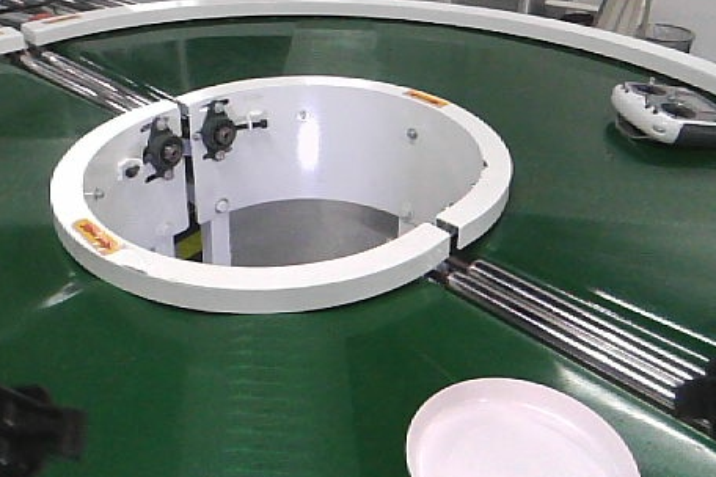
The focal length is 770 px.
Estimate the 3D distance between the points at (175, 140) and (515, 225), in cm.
54.6
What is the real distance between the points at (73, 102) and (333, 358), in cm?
79.7
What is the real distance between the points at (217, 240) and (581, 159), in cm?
64.3
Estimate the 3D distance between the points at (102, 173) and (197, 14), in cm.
74.3
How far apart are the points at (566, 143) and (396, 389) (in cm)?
63.5
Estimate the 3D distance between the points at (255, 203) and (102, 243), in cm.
53.6
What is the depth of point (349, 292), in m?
0.827
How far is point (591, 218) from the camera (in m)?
1.020
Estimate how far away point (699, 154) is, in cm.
119.4
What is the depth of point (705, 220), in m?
1.017
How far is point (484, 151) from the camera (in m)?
1.106
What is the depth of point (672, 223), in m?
1.008
